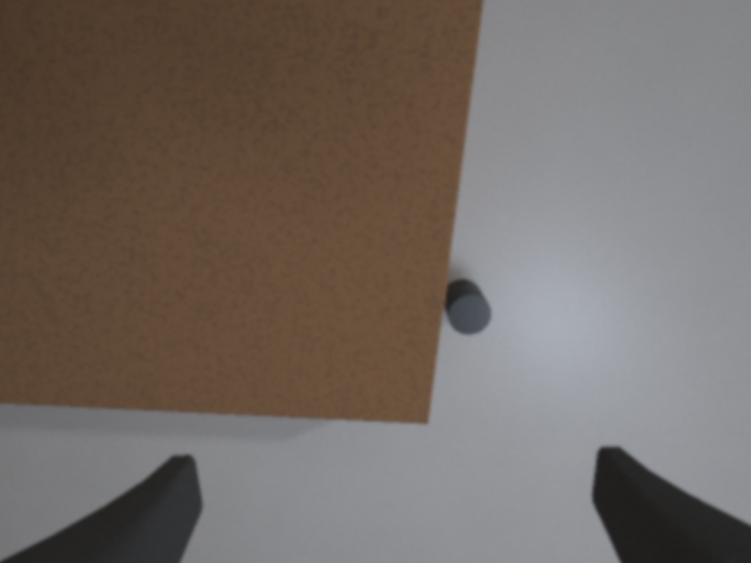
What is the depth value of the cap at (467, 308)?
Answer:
The z-distance from the camera to the cap at (467, 308) is 193 millimeters.
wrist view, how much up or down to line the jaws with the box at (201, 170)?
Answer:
From the hand camera's perspective, the box at (201, 170) is offset from the gripper centerline by 46 millimeters up.
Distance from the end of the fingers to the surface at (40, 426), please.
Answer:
From the fingertips, the distance to the surface at (40, 426) comes to 200 millimeters.
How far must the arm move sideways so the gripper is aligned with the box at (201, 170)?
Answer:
The left/right displacement of the box at (201, 170) relative to the tool tip is 60 millimeters to the left.
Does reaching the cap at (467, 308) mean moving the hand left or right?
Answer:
From the hand's current position, the cap at (467, 308) is to the right.
